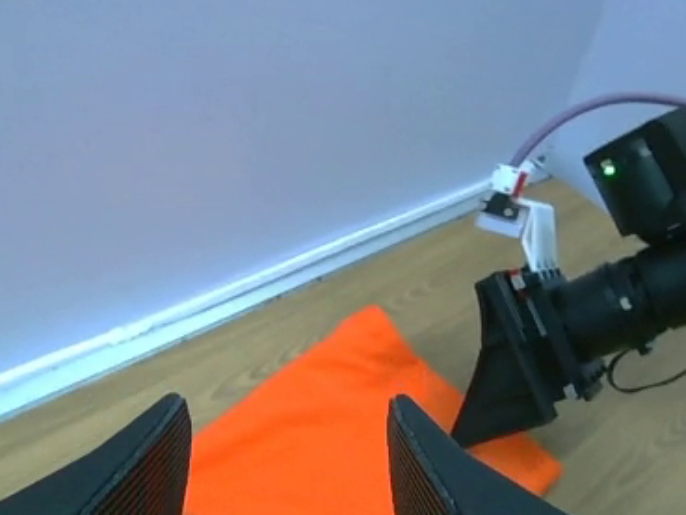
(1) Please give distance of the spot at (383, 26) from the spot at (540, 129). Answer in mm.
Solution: 320 millimetres
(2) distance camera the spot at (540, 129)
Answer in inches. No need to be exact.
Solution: 34 inches
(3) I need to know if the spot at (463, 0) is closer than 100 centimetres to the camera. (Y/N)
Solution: Y
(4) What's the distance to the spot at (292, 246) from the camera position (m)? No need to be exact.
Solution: 0.70 metres
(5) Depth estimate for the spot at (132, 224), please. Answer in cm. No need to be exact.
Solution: 56 centimetres
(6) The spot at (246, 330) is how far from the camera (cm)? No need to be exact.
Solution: 62 centimetres
